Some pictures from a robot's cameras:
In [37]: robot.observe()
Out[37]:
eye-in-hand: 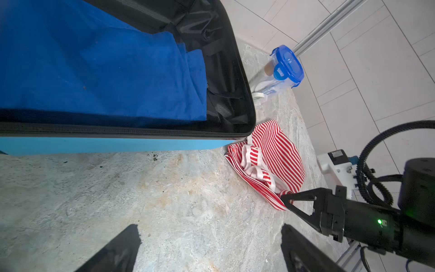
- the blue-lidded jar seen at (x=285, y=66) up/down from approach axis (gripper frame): up: 76 millimeters
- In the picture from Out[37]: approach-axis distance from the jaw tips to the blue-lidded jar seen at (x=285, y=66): 277 millimeters
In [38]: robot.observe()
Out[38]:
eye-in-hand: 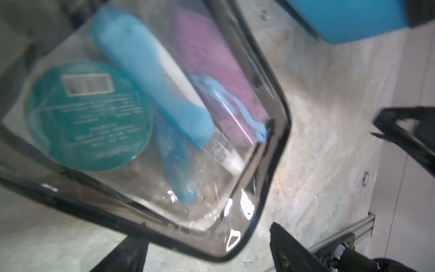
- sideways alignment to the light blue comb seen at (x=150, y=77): left: 40 millimeters
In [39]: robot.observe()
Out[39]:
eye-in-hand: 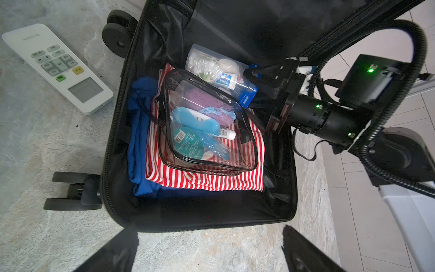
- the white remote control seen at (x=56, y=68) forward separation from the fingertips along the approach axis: 183 millimeters
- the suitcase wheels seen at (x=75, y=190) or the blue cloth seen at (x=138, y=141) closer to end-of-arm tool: the blue cloth
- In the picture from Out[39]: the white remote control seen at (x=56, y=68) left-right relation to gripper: left
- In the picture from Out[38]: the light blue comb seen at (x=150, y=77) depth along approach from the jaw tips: 51 millimeters
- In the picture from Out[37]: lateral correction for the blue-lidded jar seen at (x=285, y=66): right
